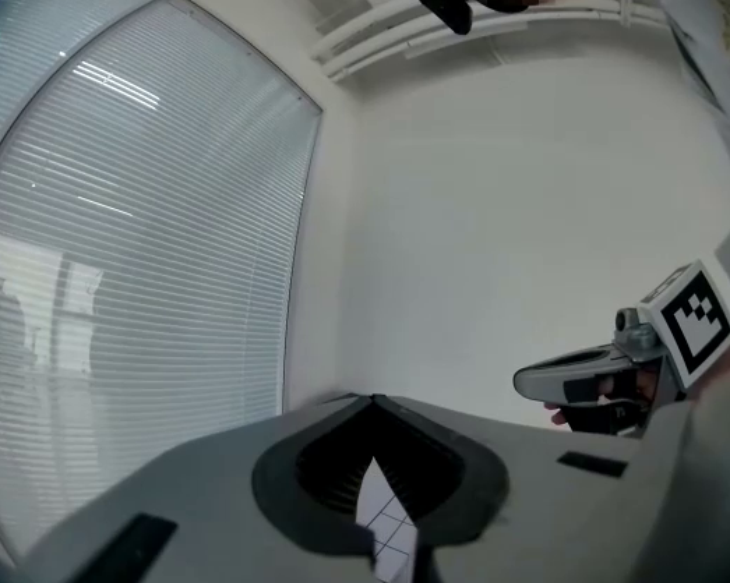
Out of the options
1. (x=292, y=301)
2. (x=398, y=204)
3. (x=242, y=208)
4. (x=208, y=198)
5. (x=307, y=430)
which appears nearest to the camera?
(x=307, y=430)

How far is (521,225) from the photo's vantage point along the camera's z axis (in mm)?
664

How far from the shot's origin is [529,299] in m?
0.61

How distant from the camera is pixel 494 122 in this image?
77.4 cm

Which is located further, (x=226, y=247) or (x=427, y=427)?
(x=226, y=247)

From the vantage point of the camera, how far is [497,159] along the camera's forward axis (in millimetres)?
745

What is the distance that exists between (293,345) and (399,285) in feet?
1.65

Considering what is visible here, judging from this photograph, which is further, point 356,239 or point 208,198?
point 356,239

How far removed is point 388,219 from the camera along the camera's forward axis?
985mm

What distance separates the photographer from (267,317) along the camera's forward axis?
736 mm

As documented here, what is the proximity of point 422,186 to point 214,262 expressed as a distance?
3.006ft

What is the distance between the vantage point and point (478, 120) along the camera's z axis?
82.0cm

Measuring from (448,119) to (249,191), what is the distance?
1062 millimetres

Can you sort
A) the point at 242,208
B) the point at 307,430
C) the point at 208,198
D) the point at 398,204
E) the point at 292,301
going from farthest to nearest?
the point at 398,204 > the point at 292,301 > the point at 242,208 > the point at 208,198 > the point at 307,430

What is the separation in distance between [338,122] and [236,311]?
1.27 metres

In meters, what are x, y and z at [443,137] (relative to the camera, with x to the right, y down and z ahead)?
(0.398, -0.794, 0.907)

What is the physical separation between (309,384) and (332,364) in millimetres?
165

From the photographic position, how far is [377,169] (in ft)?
3.59

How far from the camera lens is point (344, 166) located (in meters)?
1.15

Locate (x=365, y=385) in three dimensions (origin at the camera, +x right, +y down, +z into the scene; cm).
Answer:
(0.0, 41.6, 87.8)

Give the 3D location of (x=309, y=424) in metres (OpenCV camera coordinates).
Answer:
(-0.022, 0.053, 0.074)

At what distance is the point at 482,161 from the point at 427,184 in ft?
0.89

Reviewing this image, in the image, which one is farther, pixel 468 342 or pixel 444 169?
pixel 444 169
